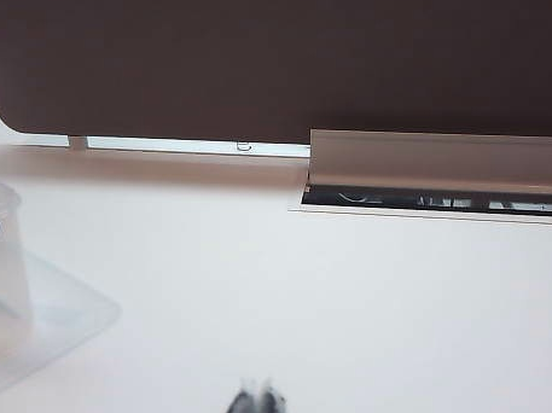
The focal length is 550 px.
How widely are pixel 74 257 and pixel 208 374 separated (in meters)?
0.204

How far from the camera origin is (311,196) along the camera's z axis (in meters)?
0.618

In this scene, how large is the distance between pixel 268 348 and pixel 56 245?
0.250m

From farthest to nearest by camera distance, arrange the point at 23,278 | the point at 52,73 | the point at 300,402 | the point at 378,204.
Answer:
the point at 52,73 > the point at 378,204 > the point at 23,278 > the point at 300,402

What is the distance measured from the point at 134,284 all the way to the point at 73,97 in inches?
13.36

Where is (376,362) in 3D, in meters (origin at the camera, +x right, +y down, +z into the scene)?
(0.068, 0.105, 0.371)

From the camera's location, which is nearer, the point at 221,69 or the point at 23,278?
the point at 23,278

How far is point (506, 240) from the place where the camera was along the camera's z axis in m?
0.520

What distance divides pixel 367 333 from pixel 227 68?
0.375m

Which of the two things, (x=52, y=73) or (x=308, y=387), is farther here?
(x=52, y=73)

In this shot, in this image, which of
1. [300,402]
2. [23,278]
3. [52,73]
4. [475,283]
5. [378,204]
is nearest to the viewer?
[300,402]

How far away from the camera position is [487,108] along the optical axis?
0.613 meters

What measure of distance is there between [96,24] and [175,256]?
0.319 metres

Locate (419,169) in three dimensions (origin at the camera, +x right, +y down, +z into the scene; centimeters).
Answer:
(17.2, -4.4, 64.7)

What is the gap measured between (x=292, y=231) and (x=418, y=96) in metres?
0.224

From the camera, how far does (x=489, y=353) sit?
1.235ft

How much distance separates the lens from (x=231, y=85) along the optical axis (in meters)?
0.654

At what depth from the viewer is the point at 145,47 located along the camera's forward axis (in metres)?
0.651

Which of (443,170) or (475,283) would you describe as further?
(443,170)

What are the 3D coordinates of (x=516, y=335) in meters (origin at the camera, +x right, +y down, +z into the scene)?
(0.174, 0.093, 0.394)

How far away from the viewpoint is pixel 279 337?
0.397m

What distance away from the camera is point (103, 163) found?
718 millimetres

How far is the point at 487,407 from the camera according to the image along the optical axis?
0.333 metres
